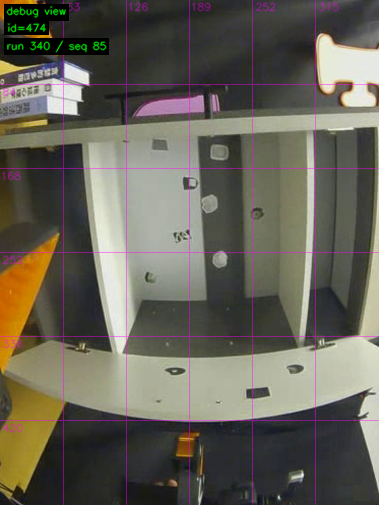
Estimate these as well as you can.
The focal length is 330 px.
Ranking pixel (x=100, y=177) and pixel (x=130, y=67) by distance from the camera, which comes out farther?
pixel (x=130, y=67)

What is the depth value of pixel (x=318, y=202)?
788 mm

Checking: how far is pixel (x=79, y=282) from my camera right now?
856 mm

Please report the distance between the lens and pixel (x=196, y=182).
788 mm

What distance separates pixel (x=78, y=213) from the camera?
851 mm

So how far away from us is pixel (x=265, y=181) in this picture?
779 mm

